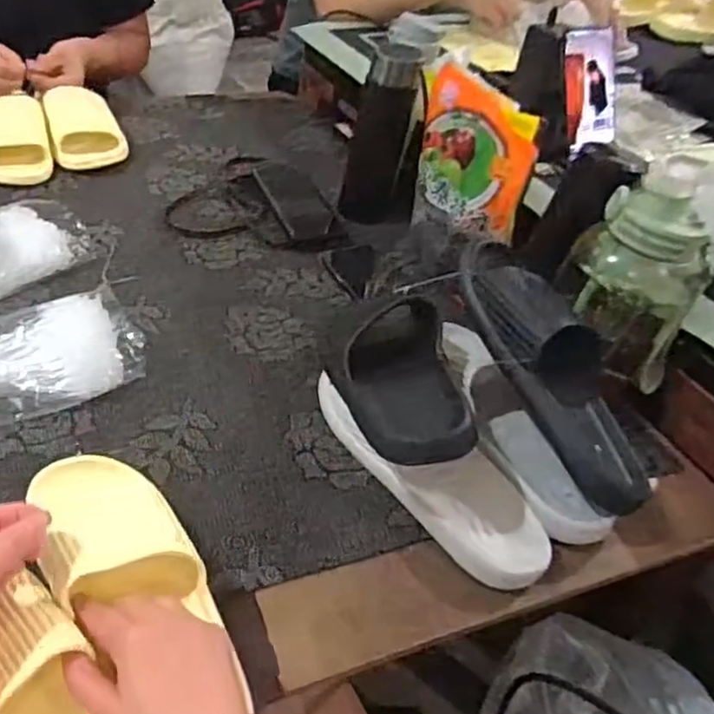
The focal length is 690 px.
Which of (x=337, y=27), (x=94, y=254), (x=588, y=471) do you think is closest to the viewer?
(x=588, y=471)

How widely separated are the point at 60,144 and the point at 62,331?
0.412 meters

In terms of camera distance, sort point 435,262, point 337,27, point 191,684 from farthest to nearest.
1. point 337,27
2. point 435,262
3. point 191,684

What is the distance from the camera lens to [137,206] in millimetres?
870

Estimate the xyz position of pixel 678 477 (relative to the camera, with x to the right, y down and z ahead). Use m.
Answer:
(0.285, 0.113, 0.709)

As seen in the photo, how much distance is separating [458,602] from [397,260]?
45.8 cm

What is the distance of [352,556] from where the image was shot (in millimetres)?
553

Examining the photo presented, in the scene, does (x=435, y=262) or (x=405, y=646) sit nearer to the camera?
(x=405, y=646)

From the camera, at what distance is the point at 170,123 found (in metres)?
1.067

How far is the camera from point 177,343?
27.12 inches

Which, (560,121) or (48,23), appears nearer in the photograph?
(560,121)

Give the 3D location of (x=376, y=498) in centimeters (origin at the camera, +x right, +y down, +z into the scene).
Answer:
(1.2, 12.1, 60.1)

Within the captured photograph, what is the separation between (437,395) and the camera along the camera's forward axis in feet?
1.872

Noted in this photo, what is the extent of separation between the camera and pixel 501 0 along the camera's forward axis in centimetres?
123.2

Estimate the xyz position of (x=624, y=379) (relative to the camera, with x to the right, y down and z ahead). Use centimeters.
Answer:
(25.4, 2.4, 75.7)

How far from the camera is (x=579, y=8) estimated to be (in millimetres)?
1266

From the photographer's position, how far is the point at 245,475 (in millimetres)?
585

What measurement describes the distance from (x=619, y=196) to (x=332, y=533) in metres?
0.389

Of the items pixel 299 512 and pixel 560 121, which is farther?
pixel 560 121

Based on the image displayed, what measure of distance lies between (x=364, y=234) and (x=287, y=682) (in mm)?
617

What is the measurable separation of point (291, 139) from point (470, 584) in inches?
30.28

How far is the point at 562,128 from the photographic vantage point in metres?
0.916

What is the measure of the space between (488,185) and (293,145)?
41.5 cm
